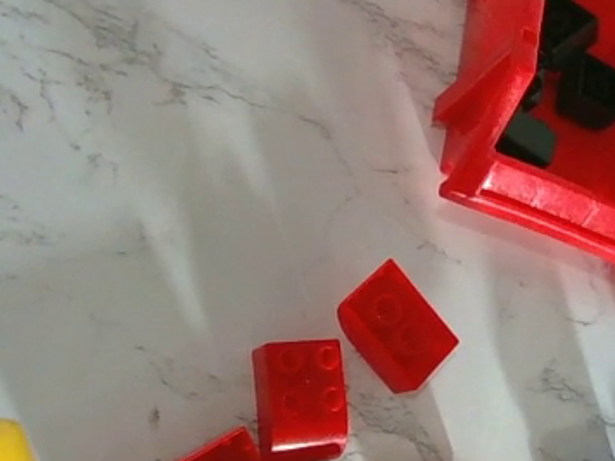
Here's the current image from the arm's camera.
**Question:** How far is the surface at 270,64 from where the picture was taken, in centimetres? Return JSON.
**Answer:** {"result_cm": 32.3}

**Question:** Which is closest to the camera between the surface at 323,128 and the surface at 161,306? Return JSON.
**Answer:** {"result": "surface at 161,306"}

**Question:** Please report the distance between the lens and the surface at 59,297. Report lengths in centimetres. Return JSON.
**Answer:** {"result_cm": 26.0}

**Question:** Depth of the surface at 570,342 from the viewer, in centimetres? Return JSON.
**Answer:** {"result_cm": 33.7}

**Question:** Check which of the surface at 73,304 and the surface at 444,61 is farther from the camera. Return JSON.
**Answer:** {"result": "surface at 444,61"}

